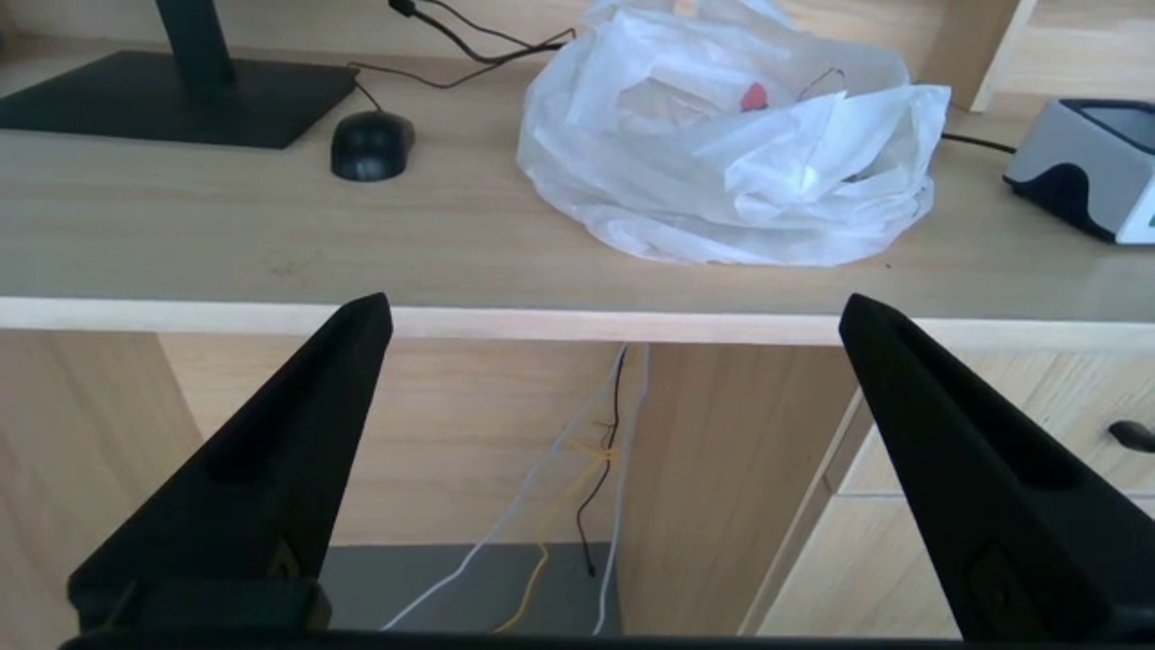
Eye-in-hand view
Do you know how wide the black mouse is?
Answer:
I'd estimate 5.3 cm.
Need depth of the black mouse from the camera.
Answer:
It's about 41.0 cm away.
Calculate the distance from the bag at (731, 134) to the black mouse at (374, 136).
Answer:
It comes to 26.6 cm.
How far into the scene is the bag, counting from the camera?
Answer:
The bag sits about 24.9 cm away.
